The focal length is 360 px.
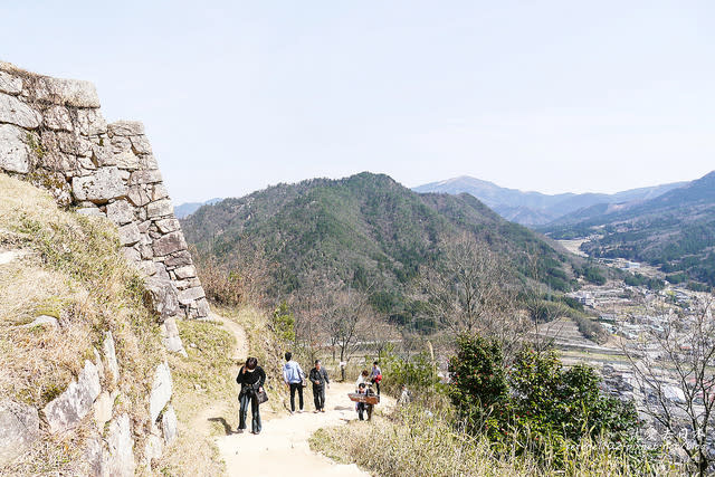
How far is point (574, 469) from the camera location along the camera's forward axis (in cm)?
485

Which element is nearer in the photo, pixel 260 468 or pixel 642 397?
pixel 260 468

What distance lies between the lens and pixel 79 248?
4617 millimetres

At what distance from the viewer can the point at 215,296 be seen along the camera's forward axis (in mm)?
12383

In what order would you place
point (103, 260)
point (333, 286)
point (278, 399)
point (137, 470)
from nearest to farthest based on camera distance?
1. point (137, 470)
2. point (103, 260)
3. point (278, 399)
4. point (333, 286)

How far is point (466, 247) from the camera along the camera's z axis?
20.2 meters

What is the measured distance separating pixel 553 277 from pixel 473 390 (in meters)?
73.1

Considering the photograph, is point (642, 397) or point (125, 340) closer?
point (125, 340)

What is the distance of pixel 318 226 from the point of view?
68625mm

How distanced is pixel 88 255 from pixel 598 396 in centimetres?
1006

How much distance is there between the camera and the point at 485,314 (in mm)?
18328

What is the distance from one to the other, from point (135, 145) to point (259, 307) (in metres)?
9.04

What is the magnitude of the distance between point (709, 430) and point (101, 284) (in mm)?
15091

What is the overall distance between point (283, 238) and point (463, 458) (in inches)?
2262

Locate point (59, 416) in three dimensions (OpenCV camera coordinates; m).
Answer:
(-2.11, 1.26, 2.55)

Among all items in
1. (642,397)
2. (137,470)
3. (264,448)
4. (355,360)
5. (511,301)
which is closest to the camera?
(137,470)

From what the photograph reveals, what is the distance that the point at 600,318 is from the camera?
37.2m

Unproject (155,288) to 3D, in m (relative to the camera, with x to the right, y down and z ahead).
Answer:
(-2.83, 0.71, 5.05)

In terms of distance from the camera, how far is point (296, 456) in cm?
583

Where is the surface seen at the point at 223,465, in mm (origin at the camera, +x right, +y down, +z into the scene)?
(-1889, 3209, 5082)

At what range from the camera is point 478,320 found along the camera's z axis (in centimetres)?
1781

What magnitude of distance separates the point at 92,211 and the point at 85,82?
2.58m

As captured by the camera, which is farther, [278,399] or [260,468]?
[278,399]
